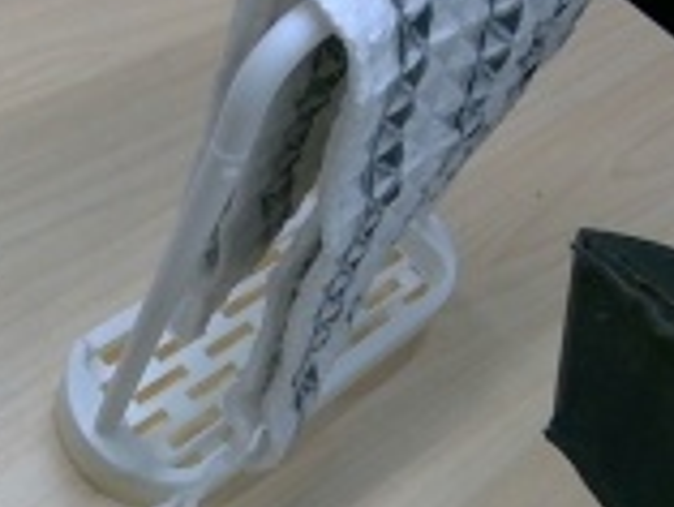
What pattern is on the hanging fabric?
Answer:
It has rows of dark triangles on a whitish background.
Checking: how far is the surface at <40, 418> from the surface at <521, 10>? Answer in a sentence.
Answer:
Measured in 3D, the distance from the surface at <40, 418> to the surface at <521, 10> is 19.7 cm.
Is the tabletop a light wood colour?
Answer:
Yes, it is.
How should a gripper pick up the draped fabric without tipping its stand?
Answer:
Pinch a fold and lift gently.
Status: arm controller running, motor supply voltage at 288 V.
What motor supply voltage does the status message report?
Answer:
288 V
If I'm looking through this camera, how far away is the surface at <521, 10>? Answer in a sentence.
Answer:
From the lens, the surface at <521, 10> is about 20.3 cm away.
is the surface at <422, 393> nearer to camera compared to the surface at <208, 165>
Answer yes or no.
Answer:
no
i need the depth for the white slotted plastic rack @ <113, 453>
Answer in a sentence.
Answer:
From the viewpoint of this photo, the white slotted plastic rack @ <113, 453> is 27.6 cm away.
